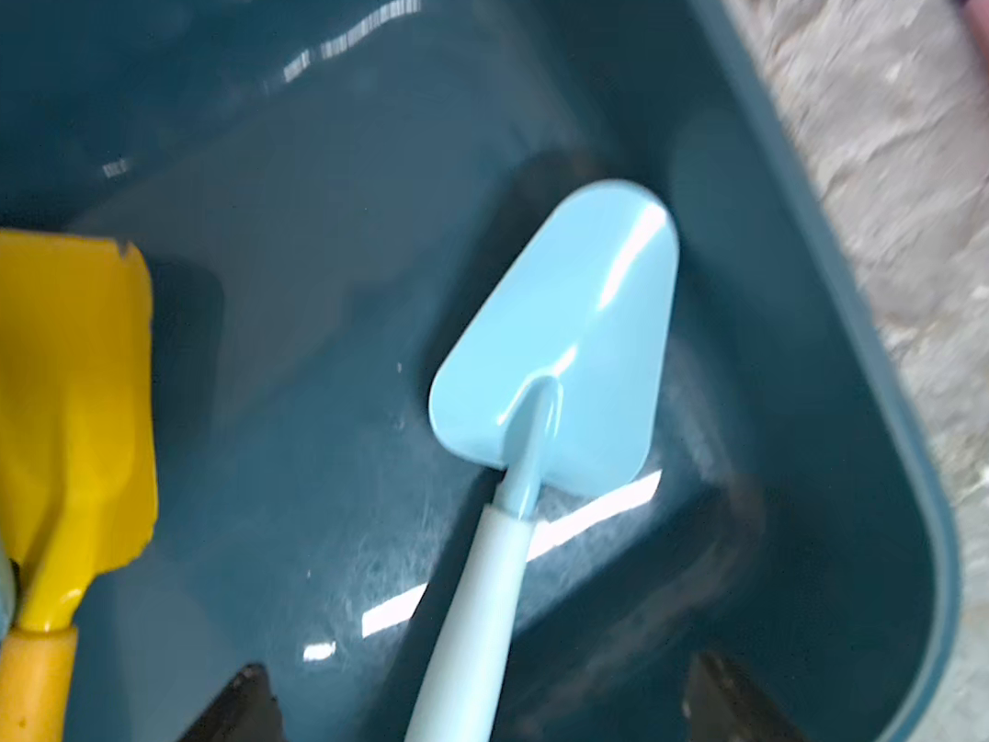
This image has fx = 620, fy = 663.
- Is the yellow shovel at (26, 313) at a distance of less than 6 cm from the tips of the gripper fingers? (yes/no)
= no
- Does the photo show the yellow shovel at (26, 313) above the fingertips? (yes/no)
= yes
